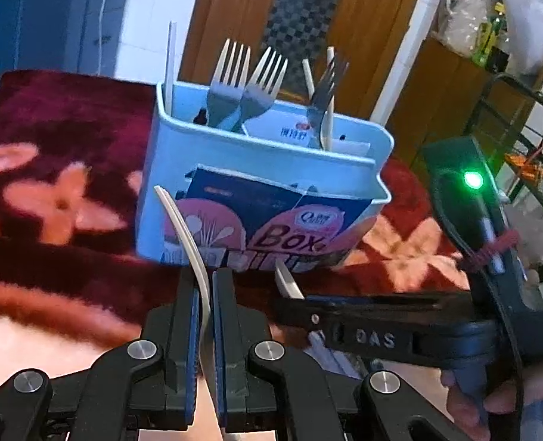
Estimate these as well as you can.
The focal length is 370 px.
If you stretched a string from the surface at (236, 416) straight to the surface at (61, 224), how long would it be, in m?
0.247 metres or so.

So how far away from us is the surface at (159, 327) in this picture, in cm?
It's about 9.0 centimetres away.

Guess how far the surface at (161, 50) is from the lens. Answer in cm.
Estimated at 139.9 centimetres.

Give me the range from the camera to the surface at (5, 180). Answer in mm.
The surface at (5, 180) sits about 245 millimetres away.

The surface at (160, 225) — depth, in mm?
Around 233 millimetres.

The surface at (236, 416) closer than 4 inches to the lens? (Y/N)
Y

